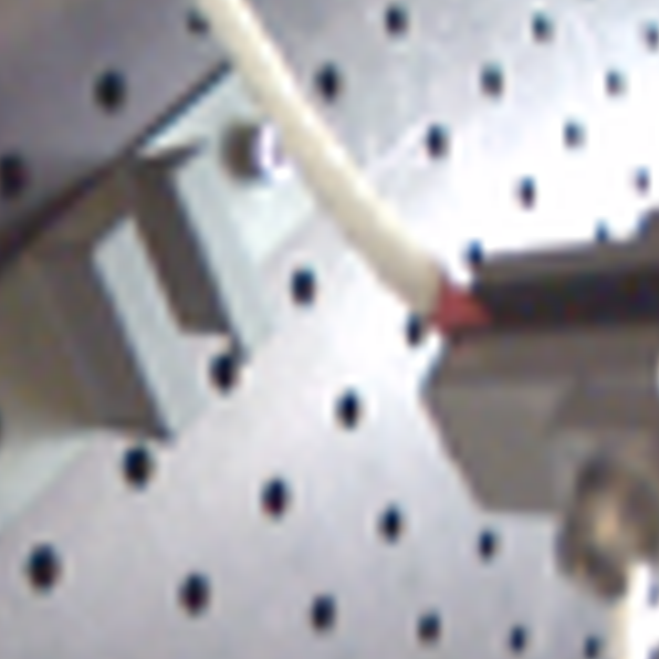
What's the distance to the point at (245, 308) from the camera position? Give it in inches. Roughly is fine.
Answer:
8
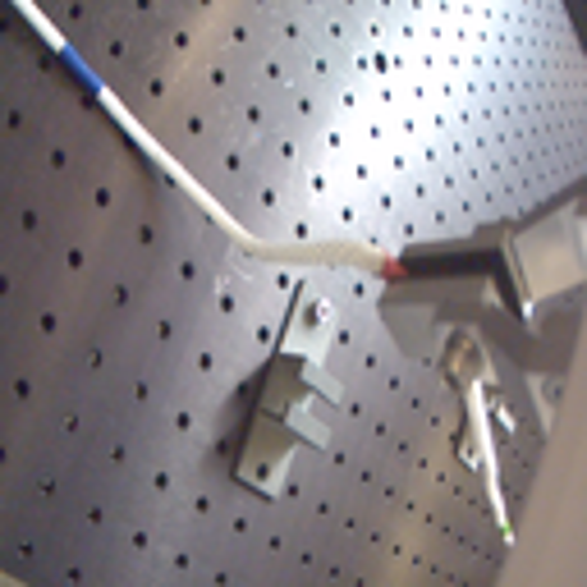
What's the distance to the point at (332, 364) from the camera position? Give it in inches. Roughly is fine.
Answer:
11
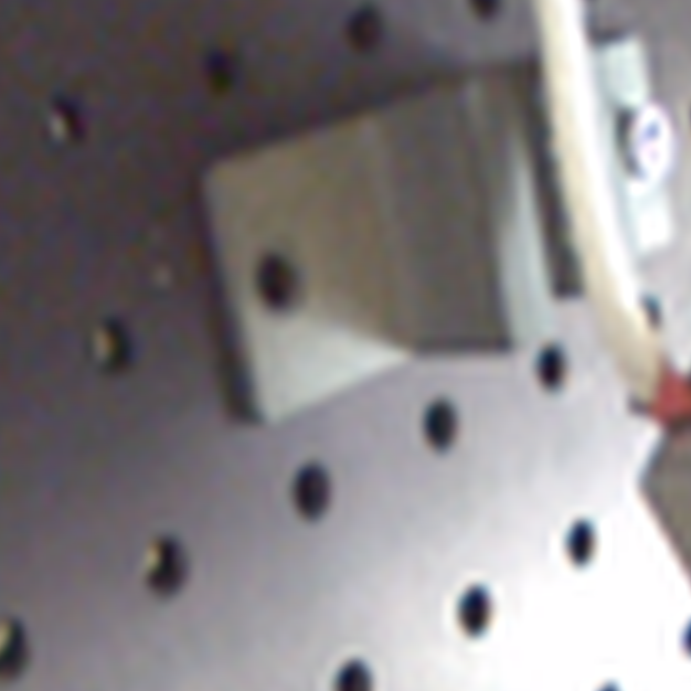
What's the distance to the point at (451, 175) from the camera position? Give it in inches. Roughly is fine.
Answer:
6
